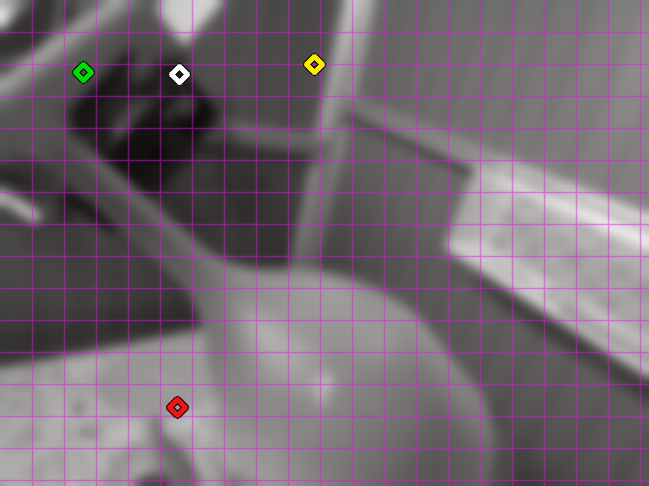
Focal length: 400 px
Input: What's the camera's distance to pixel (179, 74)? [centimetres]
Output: Pixel (179, 74) sits about 17.9 centimetres away.
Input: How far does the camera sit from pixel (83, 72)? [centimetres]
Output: It's 7.7 centimetres away.
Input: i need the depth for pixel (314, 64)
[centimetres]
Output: 82.3 centimetres, roughly.
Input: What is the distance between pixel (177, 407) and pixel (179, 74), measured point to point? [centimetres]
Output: Looks like 19.0 centimetres.
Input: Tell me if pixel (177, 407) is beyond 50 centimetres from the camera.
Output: Nope.
